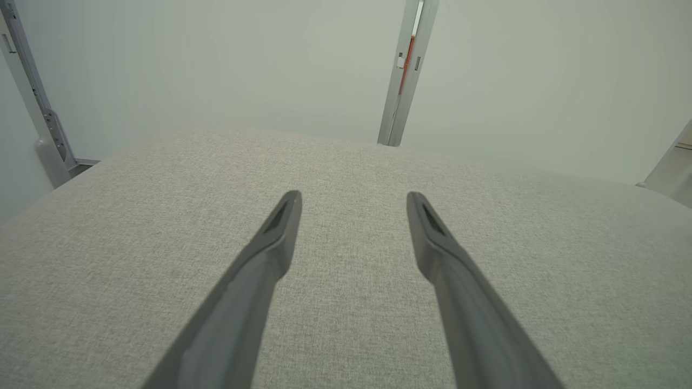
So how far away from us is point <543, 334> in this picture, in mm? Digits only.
203
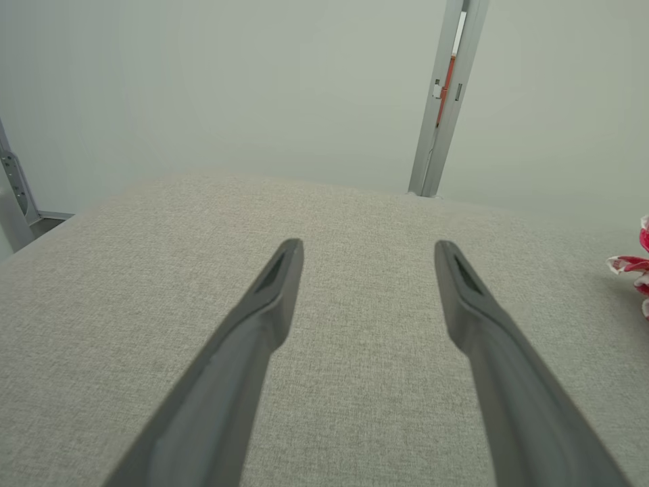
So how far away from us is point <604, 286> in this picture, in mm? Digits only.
302
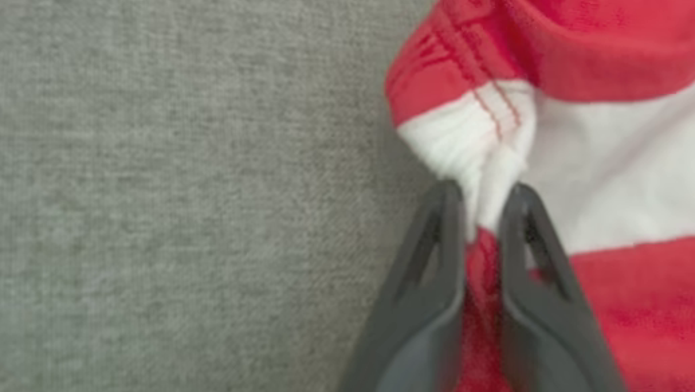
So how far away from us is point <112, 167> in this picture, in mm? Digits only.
110
